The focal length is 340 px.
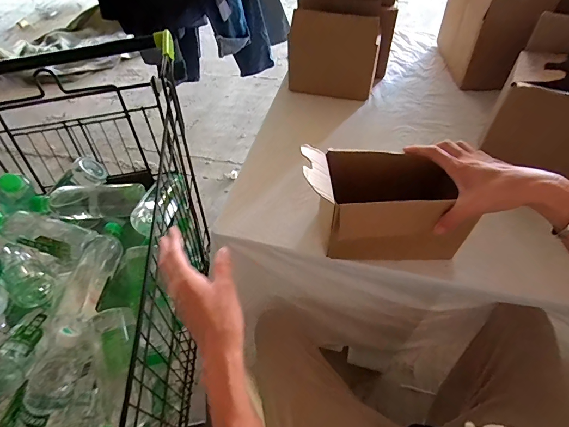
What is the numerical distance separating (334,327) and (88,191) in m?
0.606

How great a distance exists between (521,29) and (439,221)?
0.559 m

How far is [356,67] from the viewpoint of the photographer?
2.563 feet

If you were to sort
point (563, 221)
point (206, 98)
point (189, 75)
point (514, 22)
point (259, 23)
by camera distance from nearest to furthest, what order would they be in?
point (563, 221) → point (514, 22) → point (259, 23) → point (189, 75) → point (206, 98)

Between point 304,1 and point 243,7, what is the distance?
983 mm

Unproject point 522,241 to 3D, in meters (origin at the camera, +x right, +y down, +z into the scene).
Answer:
(0.379, 0.045, 0.544)

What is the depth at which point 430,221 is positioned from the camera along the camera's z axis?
0.457 meters

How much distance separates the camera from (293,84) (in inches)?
33.33

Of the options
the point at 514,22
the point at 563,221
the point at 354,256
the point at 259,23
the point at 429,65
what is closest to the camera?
the point at 563,221

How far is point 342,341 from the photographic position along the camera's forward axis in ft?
2.872

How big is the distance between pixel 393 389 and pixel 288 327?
54.9 cm

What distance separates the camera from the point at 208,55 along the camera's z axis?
7.773 ft

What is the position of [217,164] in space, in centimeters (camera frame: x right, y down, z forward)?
(-34.5, -25.4, 176.2)

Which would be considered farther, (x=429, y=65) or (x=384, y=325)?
(x=429, y=65)

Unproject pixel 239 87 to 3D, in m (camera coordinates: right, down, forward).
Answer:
(-0.302, -0.842, 2.292)

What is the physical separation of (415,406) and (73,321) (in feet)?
3.150

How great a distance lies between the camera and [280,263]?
1.994ft

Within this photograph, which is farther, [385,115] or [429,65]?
[429,65]

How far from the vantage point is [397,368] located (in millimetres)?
1081

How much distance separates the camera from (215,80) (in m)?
2.335

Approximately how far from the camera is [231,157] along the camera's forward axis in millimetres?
1806

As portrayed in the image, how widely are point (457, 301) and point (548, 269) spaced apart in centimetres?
15.9

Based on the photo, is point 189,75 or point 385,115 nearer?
point 385,115
